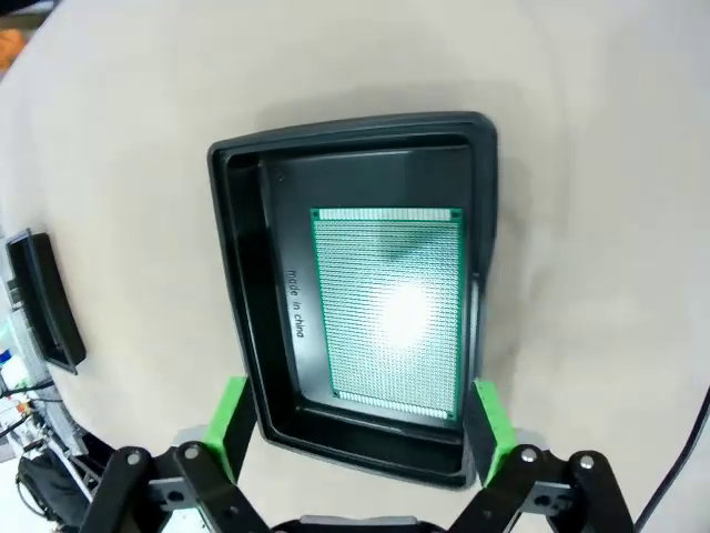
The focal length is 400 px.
Estimate the distance from the camera to pixel (405,321). Tell me briefly. The distance from the camera to pixel (405,321) is 207 millimetres.
Along the optical axis, what's the offset from pixel (398,265) to pixel (304,325)? Answer in a sentence. Seen from the camera, pixel (304,325) lies further off than pixel (398,265) by about 40 millimetres.
Report the depth value at pixel (636,278). Tell me briefly. Measured from the camera, pixel (636,278) is 147 millimetres away.
Please report the distance between the lens and pixel (547,353). Tell me briefly. The distance from the camera to pixel (547,353) is 178 millimetres.
I'd like the distance from the camera to pixel (333,320). Tell me briefly. Pixel (333,320) appears at a camera distance of 226 millimetres.
What's the range from the camera to pixel (347,331)? Tell me briefly. The depth of pixel (347,331) is 224 millimetres.
Distance between pixel (304,325) and pixel (333,320) please
Answer in a sentence. The real-world distance between pixel (304,325) and pixel (333,320) is approximately 21 millimetres.
